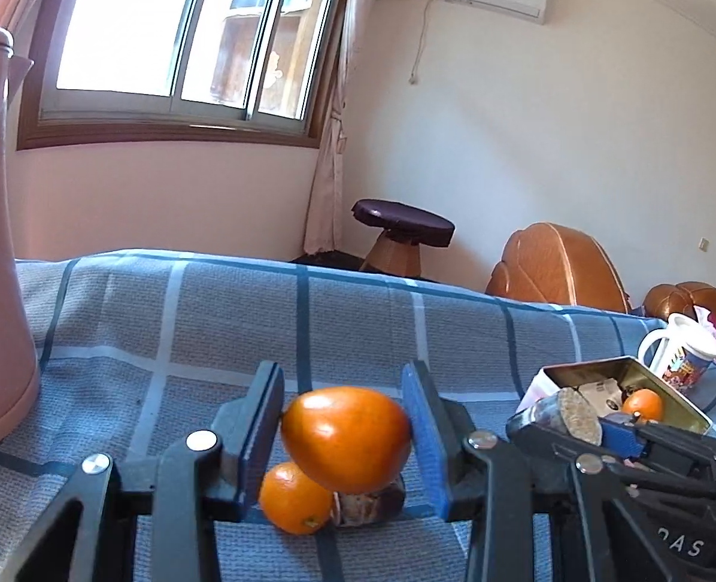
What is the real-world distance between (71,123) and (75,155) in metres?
0.10

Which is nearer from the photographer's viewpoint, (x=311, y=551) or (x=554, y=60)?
(x=311, y=551)

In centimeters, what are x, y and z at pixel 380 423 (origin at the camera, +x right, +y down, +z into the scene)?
(0.7, 3.8, 10.0)

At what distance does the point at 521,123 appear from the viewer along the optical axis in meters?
2.10

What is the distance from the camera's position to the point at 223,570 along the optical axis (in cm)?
12.5

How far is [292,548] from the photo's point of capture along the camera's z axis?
149 millimetres

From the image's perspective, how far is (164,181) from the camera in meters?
1.12

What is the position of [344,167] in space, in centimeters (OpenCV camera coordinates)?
(-9.2, -87.6, 251.2)

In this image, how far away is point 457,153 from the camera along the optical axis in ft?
7.54

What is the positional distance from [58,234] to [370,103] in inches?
84.43

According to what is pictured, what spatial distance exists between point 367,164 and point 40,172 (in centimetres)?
212.1

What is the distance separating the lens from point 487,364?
0.33 meters

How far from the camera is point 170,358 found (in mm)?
234

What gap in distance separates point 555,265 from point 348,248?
159.4cm

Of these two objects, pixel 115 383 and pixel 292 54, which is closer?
pixel 115 383

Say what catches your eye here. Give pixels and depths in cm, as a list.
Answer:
- blue checked cloth (209, 324): 25.4 cm
- orange egg-shaped fruit (346, 438): 9.6 cm

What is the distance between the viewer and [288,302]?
0.29 metres
